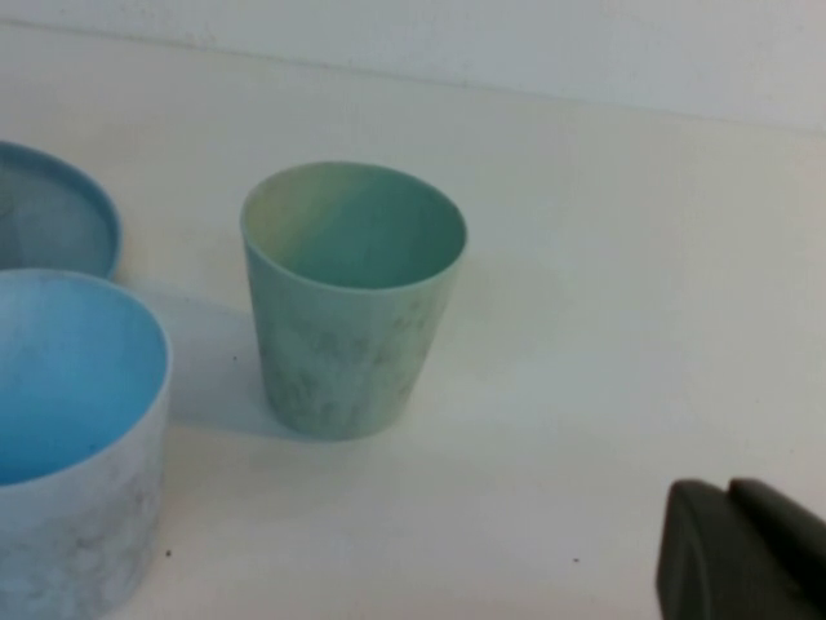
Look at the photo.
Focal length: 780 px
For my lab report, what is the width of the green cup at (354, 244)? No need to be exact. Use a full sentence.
To fit around the green cup at (354, 244), the fingers should spread 7 cm.
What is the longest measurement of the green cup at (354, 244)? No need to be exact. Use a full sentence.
The longest visible dimension of the green cup at (354, 244) is 11 cm.
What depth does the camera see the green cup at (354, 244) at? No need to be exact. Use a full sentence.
The green cup at (354, 244) lies at roughly 32 cm from the camera.
